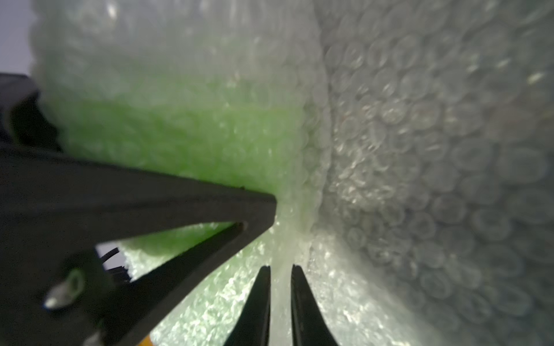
For the tool tip to get to the bubble wrap seen at x=435, y=246, move it six centimetres to the right, three centimetres up and one centimetre back.
